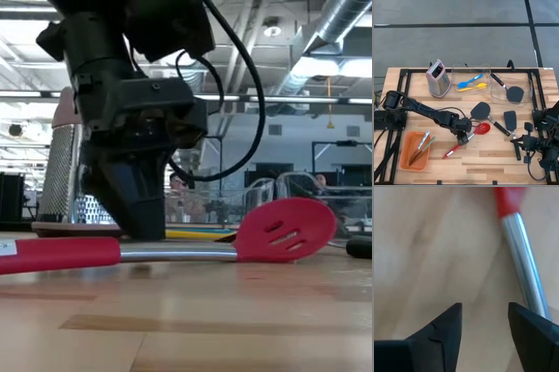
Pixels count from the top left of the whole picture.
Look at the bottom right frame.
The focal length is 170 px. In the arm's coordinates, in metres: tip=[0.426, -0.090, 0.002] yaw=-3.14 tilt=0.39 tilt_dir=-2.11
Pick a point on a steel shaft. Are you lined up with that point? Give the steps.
Steel shaft: at (526, 279)
Where the gripper would land: (481, 306)
Gap right in the picture ≈ 0.030 m
Gap up in the picture ≈ 0.020 m
Picture right, in the arm's axes = (cos(yaw), sin(yaw)) = (cos(-3.14), sin(-3.14)) = (-1.000, -0.002)
Picture up, in the arm's axes = (-sin(yaw), cos(yaw)) = (0.002, -1.000)
Move = gap right × picture right + gap up × picture up = 0.030 × (-1.000, -0.002) + 0.020 × (0.002, -1.000) = (-0.030, -0.020) m
New position = tip + move = (0.426, -0.090) + (-0.030, -0.020) = (0.396, -0.110) m
Distance to move = √((-0.030)² + (-0.020)²) = 0.036 m
Lined up (within 0.02 m)? 0.036 ≥ 0.02, so no
